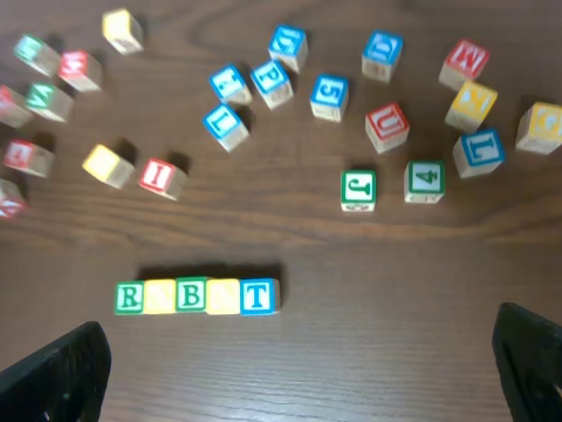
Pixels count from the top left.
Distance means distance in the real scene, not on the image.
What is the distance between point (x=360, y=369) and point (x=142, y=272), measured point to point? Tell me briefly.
The distance from point (x=360, y=369) to point (x=142, y=272) is 23.1 centimeters.

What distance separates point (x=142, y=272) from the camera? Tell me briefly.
The picture puts point (x=142, y=272) at a depth of 39.0 centimeters.

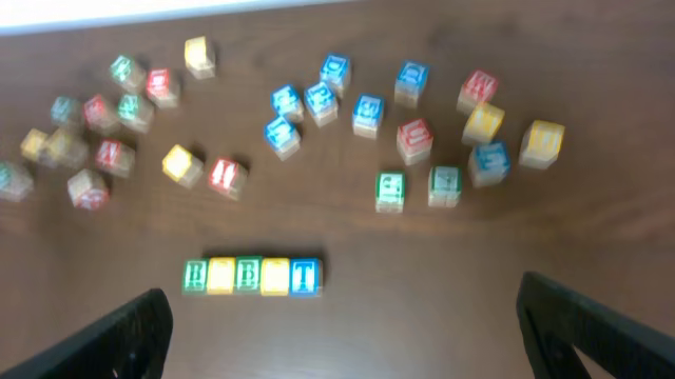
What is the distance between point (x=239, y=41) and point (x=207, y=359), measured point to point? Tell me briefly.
The distance from point (x=239, y=41) to point (x=207, y=359) is 42.1 centimeters.

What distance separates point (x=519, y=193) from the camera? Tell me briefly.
The picture puts point (x=519, y=193) at a depth of 37.3 centimeters.

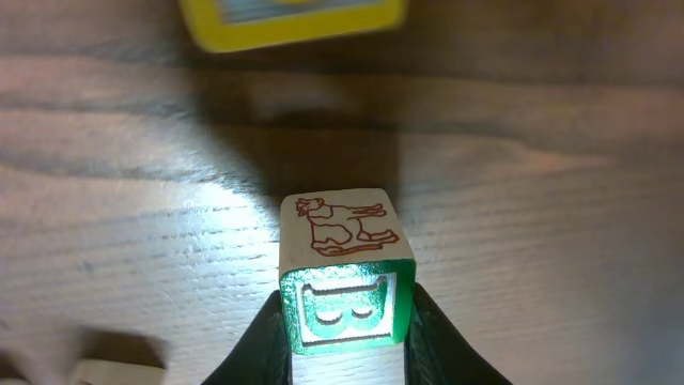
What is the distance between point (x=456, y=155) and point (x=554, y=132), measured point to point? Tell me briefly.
The distance from point (x=456, y=155) to point (x=554, y=132) is 2.9 centimeters.

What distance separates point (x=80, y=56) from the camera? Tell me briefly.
The picture puts point (x=80, y=56) at a depth of 7.5 centimeters.

